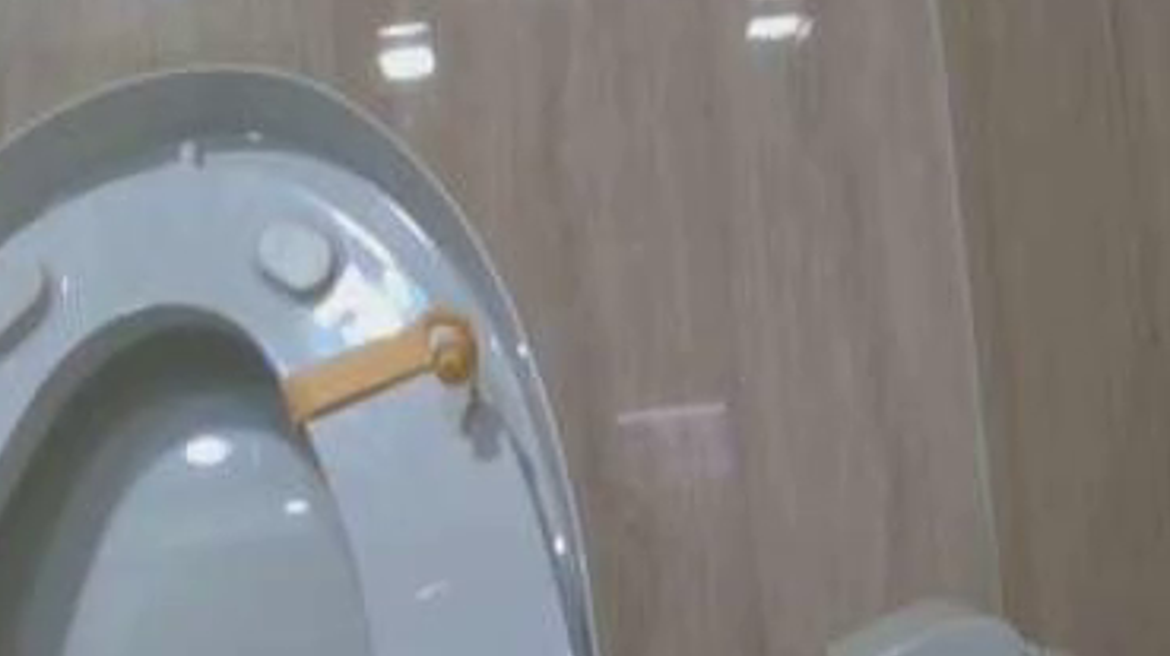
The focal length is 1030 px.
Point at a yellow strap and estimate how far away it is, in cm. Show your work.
Location: (442, 347)
Opposite edges: (285, 386), (472, 340)
Apparent size = √((472 − 285)² + (386 − 340)²) = 193 px
Real size ≈ 8.5 cm
Distance = focal length × real size ÷ apparent size = 1030 × 8.5 ÷ 193 = 45.4 cm
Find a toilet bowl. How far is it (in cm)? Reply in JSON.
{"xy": [96, 568], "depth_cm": 47.1}
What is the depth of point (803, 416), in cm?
74.8
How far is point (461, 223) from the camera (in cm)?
48.0
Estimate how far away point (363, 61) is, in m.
0.753
